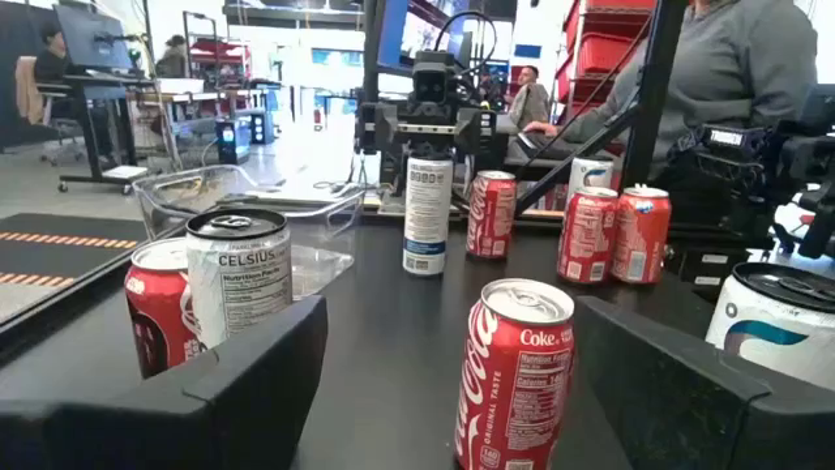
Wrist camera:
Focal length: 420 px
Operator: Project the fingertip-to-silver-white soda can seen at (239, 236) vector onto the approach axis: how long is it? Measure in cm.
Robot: 11.5 cm
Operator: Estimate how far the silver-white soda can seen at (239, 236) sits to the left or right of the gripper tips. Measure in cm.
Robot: 10.8 cm left
